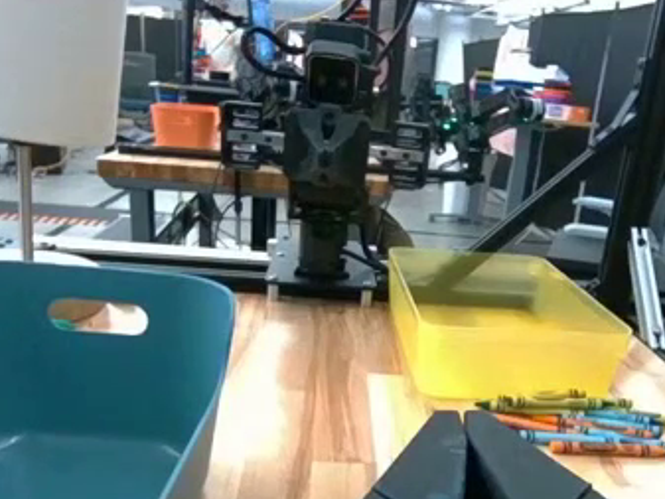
[request] Please say distance from gripper finger tip until the yellow tray at (535, 348).
[reply] 0.430 metres
